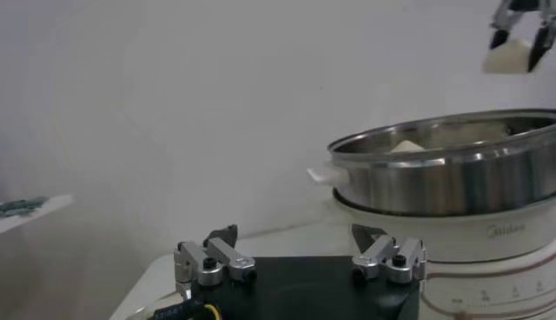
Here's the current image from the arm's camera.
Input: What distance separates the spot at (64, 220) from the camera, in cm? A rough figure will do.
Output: 68 centimetres.
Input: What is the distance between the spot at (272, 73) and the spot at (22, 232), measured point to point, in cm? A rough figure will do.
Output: 71 centimetres.
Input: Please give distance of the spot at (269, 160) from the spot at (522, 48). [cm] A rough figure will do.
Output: 50 centimetres.
